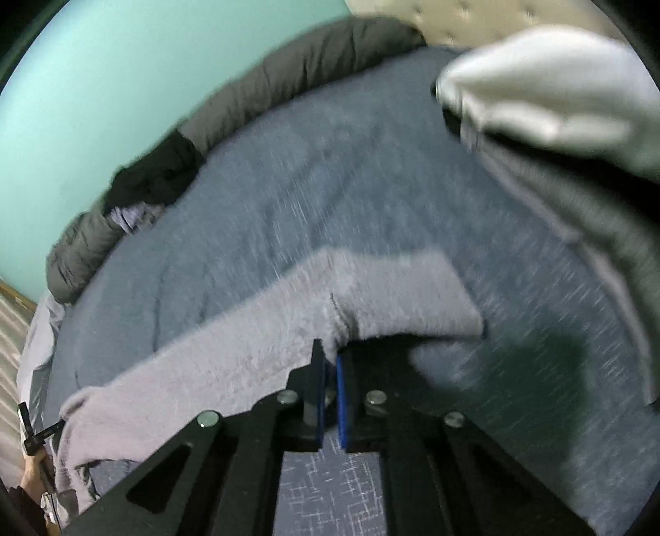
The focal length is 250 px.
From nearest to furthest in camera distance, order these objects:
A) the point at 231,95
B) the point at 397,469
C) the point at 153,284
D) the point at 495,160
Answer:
the point at 397,469 < the point at 495,160 < the point at 153,284 < the point at 231,95

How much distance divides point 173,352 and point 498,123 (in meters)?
0.358

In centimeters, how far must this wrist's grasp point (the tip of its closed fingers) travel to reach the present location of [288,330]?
5.9

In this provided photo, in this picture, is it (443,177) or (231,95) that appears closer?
(443,177)

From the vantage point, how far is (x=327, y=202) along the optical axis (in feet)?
0.877

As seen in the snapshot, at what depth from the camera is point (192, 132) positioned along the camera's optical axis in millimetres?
561

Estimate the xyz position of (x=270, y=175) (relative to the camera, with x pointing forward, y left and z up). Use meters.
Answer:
(0.369, 0.094, 0.172)

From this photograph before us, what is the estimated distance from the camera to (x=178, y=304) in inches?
11.35

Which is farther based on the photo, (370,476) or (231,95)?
(231,95)

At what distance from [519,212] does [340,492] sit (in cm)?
25.1

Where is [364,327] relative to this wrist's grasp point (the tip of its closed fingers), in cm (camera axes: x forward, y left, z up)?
(2.2, -2.0, 0.9)

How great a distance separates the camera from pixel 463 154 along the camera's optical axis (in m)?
0.221

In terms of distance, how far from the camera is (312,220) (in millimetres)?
261

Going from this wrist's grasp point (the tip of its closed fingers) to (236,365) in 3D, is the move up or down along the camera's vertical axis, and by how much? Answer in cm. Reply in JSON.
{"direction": "down", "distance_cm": 2.7}

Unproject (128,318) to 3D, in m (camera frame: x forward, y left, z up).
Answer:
(0.345, 0.358, -0.063)

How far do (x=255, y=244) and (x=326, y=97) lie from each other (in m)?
0.457

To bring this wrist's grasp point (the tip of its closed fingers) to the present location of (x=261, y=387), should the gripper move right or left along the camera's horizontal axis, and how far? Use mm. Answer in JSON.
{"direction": "left", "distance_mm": 50}

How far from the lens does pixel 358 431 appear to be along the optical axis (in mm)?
65

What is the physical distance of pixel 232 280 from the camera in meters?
0.263

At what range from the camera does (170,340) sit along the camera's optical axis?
0.256 m

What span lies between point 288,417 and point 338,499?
0.354 feet

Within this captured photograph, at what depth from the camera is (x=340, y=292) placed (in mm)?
178

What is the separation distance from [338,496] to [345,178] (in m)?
0.303

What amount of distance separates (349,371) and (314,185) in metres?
0.256

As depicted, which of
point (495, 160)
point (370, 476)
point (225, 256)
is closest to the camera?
point (370, 476)

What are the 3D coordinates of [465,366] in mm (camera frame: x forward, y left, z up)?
(124, -78, -47)
